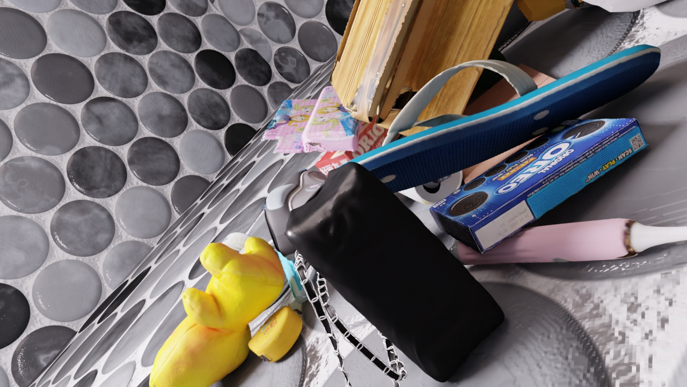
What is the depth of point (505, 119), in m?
0.407
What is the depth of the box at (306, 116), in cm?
80.8
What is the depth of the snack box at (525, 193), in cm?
38.8
